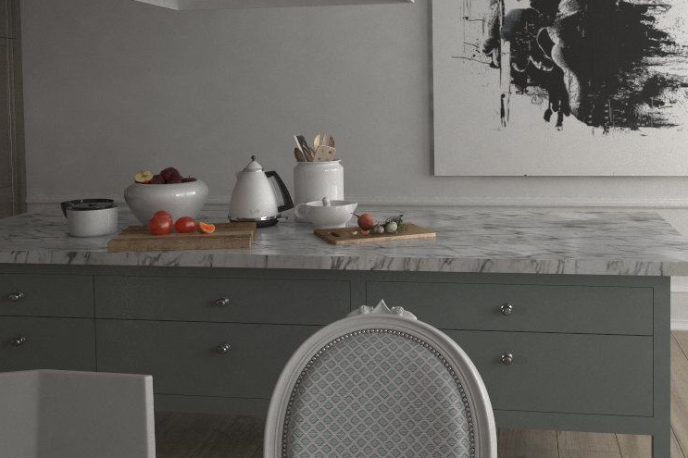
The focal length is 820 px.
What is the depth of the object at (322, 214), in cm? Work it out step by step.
Edges: (295, 211), (356, 206)
Real size ≈ 20.4 cm
Size in the image = sqrt((356 - 295)^2 + (211 - 206)^2) = 61 px
Distance = focal length * real size / size in the image = 820 * 20.4 / 61 = 274.2 cm
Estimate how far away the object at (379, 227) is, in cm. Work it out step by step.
Edges: (352, 235), (406, 224)
Real size ≈ 16.9 cm
Size in the image = sqrt((406 - 352)^2 + (235 - 224)^2) = 55 px
Distance = focal length * real size / size in the image = 820 * 16.9 / 55 = 252.0 cm
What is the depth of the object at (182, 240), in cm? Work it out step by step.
Edges: (110, 240), (254, 235)
Real size ≈ 43.9 cm
Size in the image = sqrt((254 - 110)^2 + (240 - 235)^2) = 144 px
Distance = focal length * real size / size in the image = 820 * 43.9 / 144 = 250.0 cm
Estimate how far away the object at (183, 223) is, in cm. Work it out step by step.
Edges: (147, 227), (213, 225)
Real size ≈ 20.1 cm
Size in the image = sqrt((213 - 147)^2 + (227 - 225)^2) = 66 px
Distance = focal length * real size / size in the image = 820 * 20.1 / 66 = 249.7 cm
